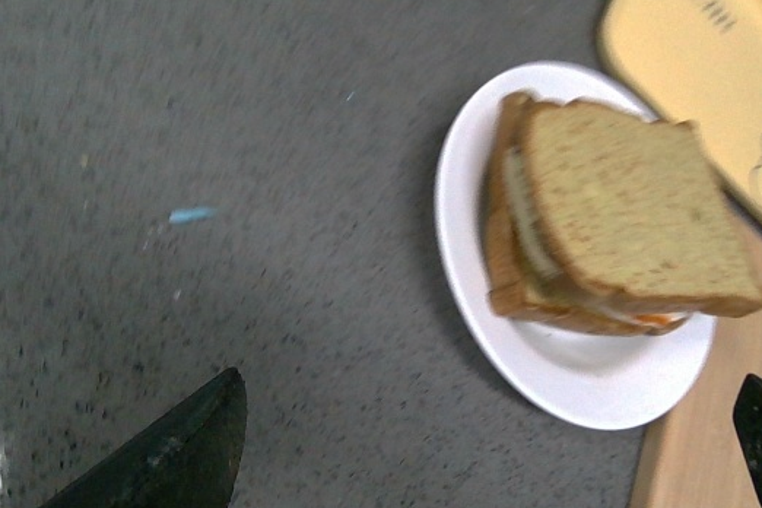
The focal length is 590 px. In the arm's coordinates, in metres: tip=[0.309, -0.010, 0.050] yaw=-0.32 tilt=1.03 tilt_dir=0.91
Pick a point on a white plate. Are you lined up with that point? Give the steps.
White plate: pixel (596, 381)
Where the gripper would land if lowered straight down: (257, 472)
Offset right in the image ≈ 0.160 m
Offset up in the image ≈ 0.054 m
Image right, in the arm's axes = (cos(yaw), sin(yaw)) = (cos(-0.32), sin(-0.32)) = (0.949, -0.315)
Image up, in the arm's axes = (-sin(yaw), cos(yaw)) = (0.315, 0.949)
Move = offset right × image right + offset up × image up = 0.160 × (0.949, -0.315) + 0.054 × (0.315, 0.949) = (0.169, 0.001) m
New position = tip + move = (0.309, -0.010) + (0.169, 0.001) = (0.478, -0.009) m
Length of the move = √(0.169² + 0.001²) = 0.169 m
Lined up (within 0.02 m)? 0.169 ≥ 0.02, so no
